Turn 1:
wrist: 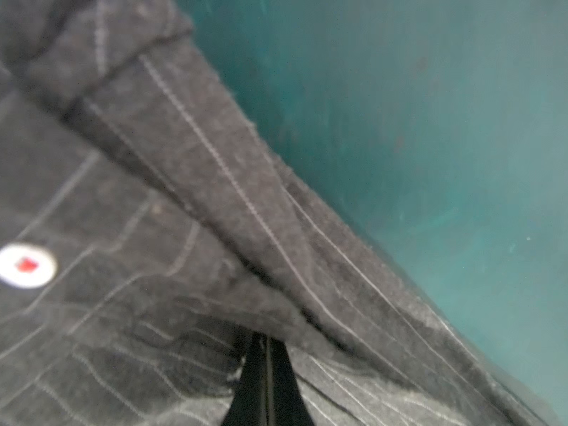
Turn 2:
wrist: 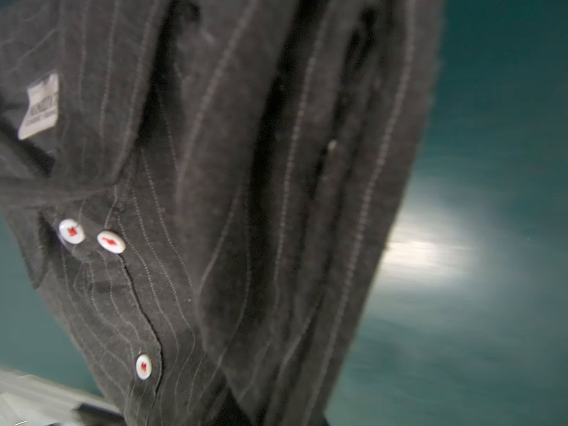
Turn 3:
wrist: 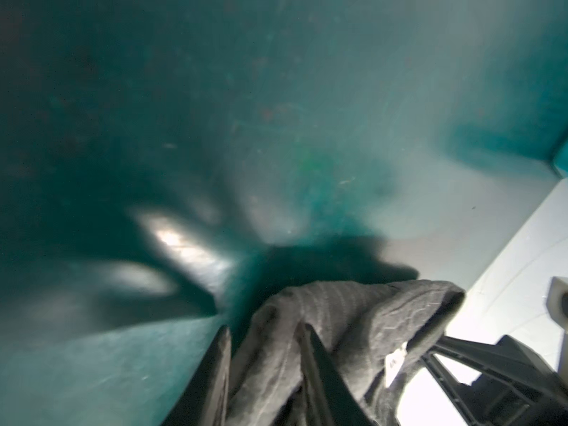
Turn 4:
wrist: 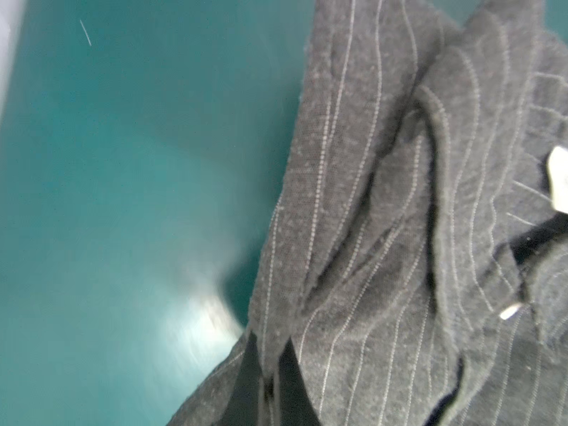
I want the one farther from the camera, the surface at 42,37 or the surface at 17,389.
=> the surface at 17,389
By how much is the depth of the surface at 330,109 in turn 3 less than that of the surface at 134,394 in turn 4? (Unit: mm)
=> 93 millimetres
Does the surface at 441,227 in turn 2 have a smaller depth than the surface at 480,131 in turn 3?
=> yes
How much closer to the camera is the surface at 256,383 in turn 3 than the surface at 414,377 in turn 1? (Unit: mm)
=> 23 millimetres
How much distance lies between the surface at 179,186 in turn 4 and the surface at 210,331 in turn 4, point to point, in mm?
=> approximately 95 millimetres
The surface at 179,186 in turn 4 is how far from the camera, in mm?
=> approximately 150 millimetres
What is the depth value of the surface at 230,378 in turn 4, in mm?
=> approximately 82 millimetres
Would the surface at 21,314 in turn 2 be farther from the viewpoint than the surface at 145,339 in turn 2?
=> yes
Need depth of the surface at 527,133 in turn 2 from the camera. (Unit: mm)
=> approximately 109 millimetres
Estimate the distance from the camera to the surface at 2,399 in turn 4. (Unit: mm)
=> approximately 172 millimetres
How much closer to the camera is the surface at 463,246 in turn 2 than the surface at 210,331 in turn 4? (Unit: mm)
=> 30 millimetres
